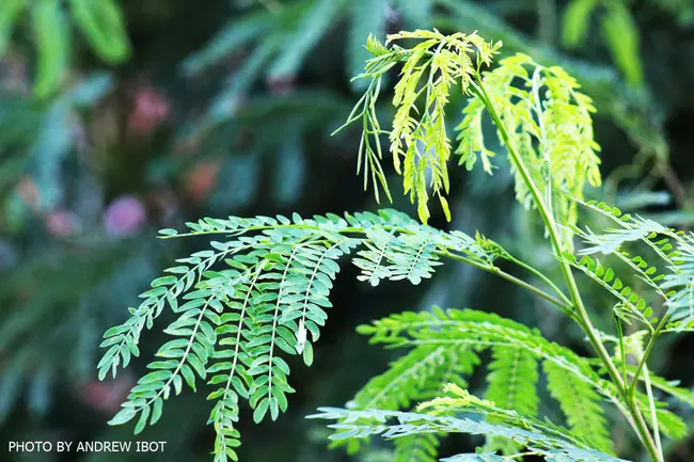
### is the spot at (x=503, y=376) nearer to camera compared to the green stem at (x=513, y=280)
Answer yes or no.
no

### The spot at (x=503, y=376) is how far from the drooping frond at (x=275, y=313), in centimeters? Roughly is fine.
19 centimeters

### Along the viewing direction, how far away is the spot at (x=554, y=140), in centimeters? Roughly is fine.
64 centimeters

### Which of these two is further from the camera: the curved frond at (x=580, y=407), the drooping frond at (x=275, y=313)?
the curved frond

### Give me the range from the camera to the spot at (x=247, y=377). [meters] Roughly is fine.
0.56 meters

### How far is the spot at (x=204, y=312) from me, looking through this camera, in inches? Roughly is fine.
22 inches

